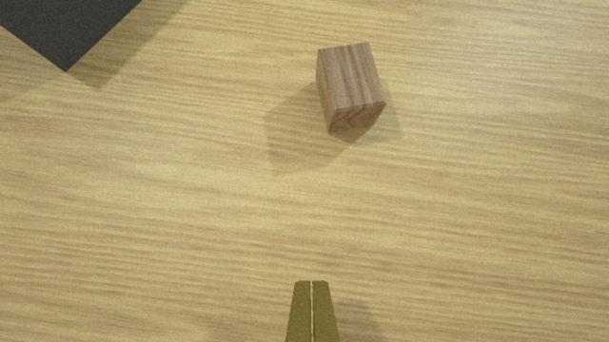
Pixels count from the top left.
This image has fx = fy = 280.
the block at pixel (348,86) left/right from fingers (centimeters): 2.1 to the right
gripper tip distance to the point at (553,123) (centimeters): 19.4
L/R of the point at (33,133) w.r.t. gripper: left
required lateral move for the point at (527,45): right
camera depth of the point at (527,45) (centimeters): 20.5
